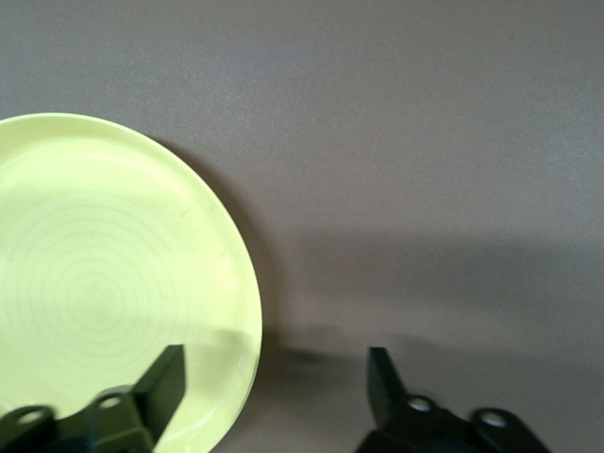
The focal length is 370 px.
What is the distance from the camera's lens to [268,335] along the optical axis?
0.595 feet

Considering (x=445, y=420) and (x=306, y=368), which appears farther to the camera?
(x=306, y=368)

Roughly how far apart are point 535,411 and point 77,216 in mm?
243

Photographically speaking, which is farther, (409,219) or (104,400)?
(409,219)

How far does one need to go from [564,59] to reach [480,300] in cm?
11.2

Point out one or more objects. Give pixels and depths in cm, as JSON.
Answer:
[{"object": "yellow plate", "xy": [103, 283], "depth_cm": 18.3}]

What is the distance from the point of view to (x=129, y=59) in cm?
17.3

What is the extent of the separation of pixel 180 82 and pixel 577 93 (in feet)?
0.59

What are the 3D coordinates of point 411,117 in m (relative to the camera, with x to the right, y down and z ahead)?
(0.048, -0.050, 0.165)

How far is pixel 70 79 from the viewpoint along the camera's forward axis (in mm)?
177

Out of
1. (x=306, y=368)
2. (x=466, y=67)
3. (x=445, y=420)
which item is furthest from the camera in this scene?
(x=306, y=368)

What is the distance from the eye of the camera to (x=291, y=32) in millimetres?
166

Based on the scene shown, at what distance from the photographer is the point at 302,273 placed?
17.7cm

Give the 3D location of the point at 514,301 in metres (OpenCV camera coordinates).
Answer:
(0.099, 0.034, 0.170)

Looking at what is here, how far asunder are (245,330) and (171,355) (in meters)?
0.04

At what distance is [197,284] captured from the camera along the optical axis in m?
0.18

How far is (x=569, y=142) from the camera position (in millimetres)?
160

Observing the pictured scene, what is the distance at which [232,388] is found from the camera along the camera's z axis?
0.17m
